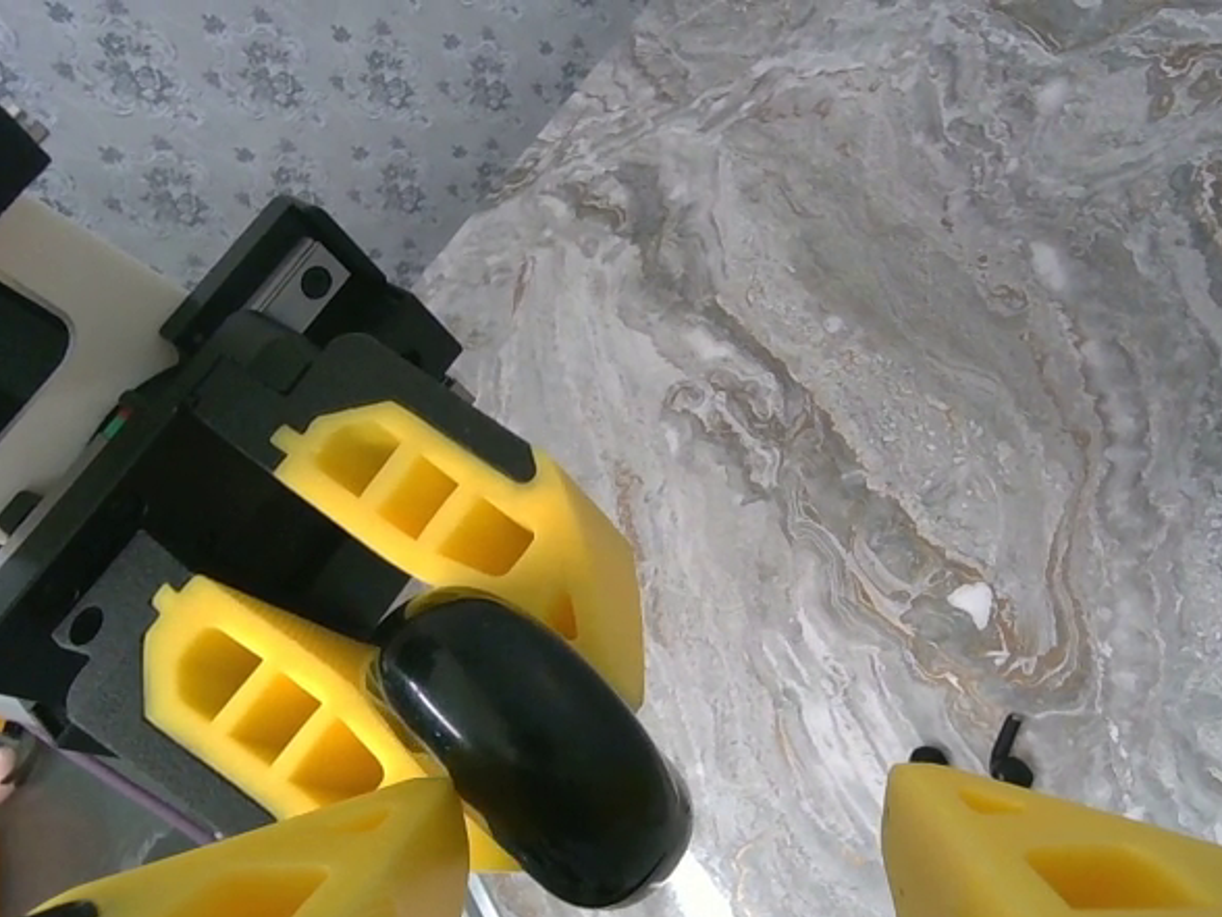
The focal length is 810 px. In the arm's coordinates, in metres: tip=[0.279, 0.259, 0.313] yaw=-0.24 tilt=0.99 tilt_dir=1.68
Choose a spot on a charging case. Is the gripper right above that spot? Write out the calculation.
Charging case: at (535, 751)
Going straight down, the gripper lands at: (690, 810)
Error right in the image: about -0.015 m
Error up in the image: about 0.007 m
Image right, in the arm's axes = (cos(yaw), sin(yaw)) = (cos(-0.24), sin(-0.24)) = (0.971, -0.238)
Image up, in the arm's axes = (-sin(yaw), cos(yaw)) = (0.238, 0.971)
Move = error right * image right + error up * image up = -0.015 * (0.971, -0.238) + 0.007 * (0.238, 0.971) = (-0.013, 0.010) m
Goal = tip + move = (0.279, 0.259) + (-0.013, 0.010) = (0.266, 0.269) m
Length of the move = sqrt((-0.013)^2 + 0.010^2) = 0.016 m
Lined up (within 0.02 m)? 0.016 < 0.02, so yes
